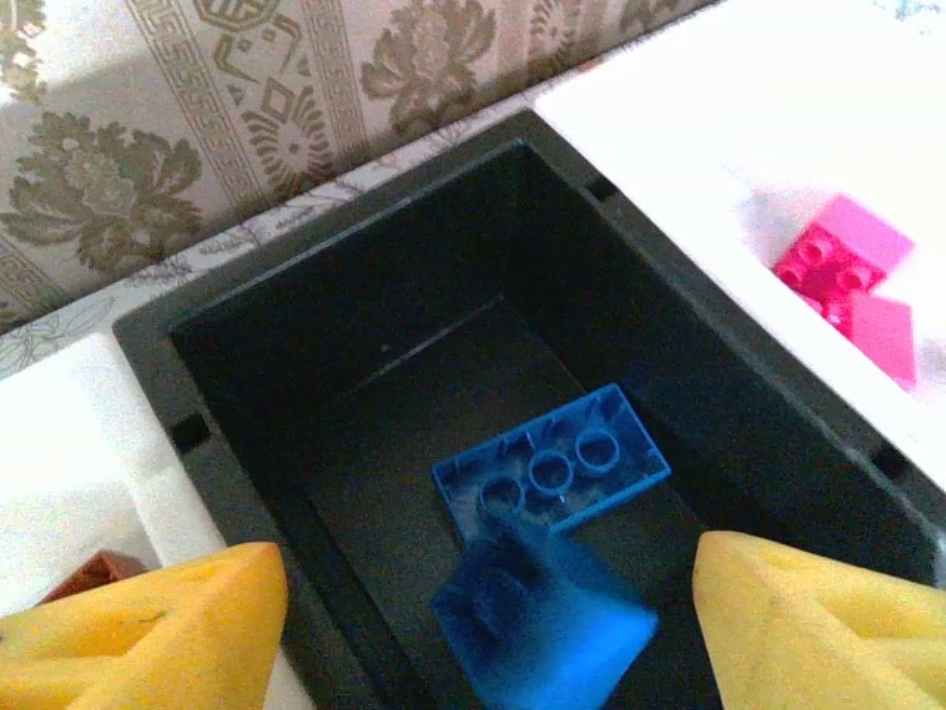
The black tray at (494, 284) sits 0.130 m from the gripper's fingertips.
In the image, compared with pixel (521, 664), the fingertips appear higher.
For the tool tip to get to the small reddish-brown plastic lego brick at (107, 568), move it 0.103 m left, 0.048 m down and 0.045 m forward.
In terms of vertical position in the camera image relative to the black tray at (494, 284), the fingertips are further down.
